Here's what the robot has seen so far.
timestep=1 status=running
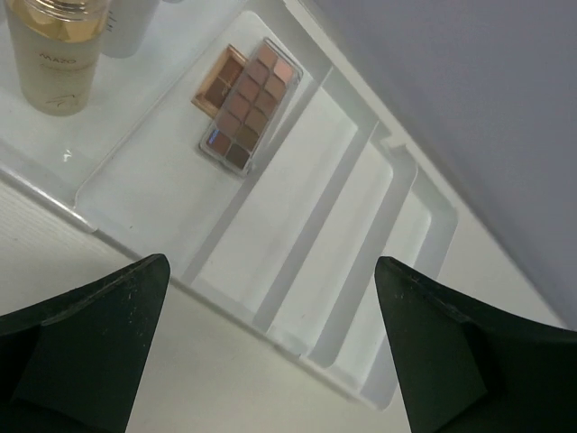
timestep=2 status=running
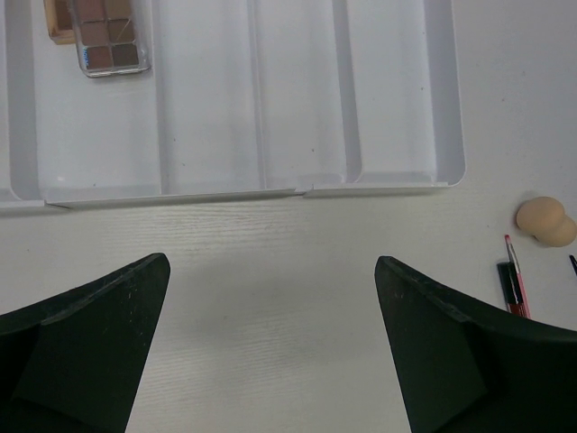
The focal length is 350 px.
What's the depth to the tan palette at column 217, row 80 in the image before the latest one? 31.6 centimeters
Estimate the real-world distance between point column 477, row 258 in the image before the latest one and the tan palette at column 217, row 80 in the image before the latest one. 46.5 centimeters
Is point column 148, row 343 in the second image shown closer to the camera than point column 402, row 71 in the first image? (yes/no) yes
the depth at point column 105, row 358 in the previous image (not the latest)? 9.8 centimeters
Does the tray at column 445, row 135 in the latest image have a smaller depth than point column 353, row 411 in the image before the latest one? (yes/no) yes
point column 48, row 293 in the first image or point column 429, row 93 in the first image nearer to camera point column 48, row 293 in the first image
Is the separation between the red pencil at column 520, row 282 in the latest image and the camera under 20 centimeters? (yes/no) no
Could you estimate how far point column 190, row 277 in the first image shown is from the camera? 29.6 centimeters
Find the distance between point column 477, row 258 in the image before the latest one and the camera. 54.5 centimeters
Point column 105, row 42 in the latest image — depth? 27.6 centimeters
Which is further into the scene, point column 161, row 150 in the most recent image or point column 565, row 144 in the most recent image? point column 565, row 144 in the most recent image
